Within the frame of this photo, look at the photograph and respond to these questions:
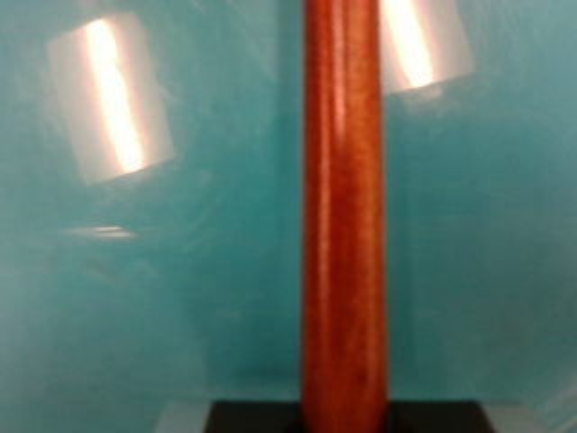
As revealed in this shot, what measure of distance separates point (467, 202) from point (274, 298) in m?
0.03

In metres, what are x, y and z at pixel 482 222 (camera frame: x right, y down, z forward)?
(0.026, 0.001, 0.079)

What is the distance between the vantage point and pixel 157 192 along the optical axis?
0.08 meters

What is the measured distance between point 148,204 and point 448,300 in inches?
1.76

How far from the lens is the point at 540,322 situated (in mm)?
79

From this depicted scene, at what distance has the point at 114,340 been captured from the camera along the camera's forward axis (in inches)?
3.10

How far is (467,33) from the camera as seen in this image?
78 mm

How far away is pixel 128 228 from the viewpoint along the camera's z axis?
0.08 m

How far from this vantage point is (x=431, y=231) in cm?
7.9

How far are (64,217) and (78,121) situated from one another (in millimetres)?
14

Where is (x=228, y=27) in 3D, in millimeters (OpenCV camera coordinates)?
(-10, -26, 78)

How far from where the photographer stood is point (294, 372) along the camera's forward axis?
79mm

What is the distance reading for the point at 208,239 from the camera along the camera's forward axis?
79 millimetres

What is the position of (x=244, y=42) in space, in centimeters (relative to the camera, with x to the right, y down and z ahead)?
(-0.8, -2.4, 7.8)

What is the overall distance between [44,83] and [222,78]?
2.5 cm

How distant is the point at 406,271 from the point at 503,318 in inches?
0.61

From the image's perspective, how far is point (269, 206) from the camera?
0.258 feet

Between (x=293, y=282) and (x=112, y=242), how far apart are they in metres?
0.03
